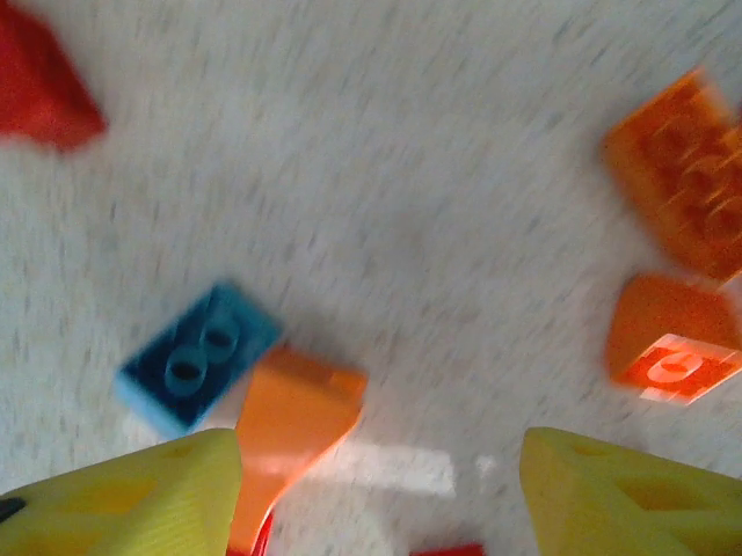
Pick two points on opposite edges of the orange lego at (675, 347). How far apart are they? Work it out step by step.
True span ≈ 4.2 cm
Endpoints: (661, 399), (693, 287)
Span in pixels = sqrt((693 - 661)^2 + (399 - 287)^2) = 116 px
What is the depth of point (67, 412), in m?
0.187
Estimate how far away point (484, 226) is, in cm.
17.2
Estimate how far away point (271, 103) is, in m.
0.171
